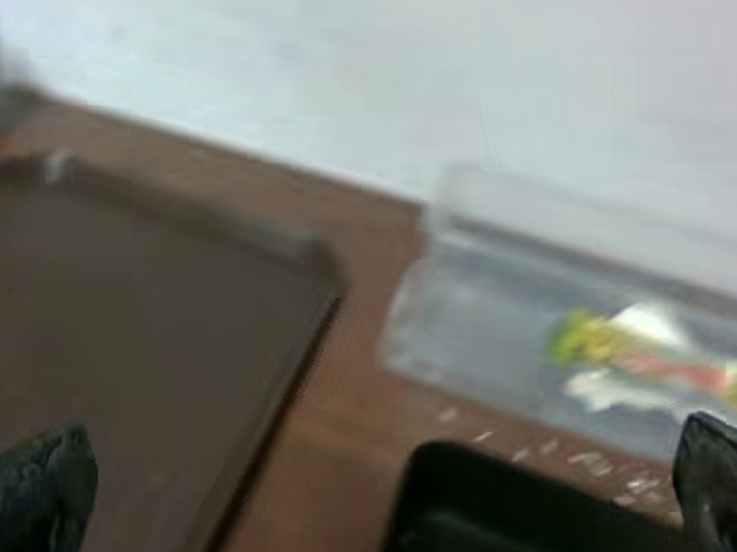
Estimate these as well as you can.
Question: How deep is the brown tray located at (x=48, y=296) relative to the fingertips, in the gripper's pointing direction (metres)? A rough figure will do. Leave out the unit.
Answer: 0.25

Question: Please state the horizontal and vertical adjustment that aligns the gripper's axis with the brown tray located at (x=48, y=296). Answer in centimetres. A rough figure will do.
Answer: left: 21, then down: 11

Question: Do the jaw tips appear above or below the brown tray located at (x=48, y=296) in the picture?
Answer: below

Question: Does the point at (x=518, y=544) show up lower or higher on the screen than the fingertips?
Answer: lower

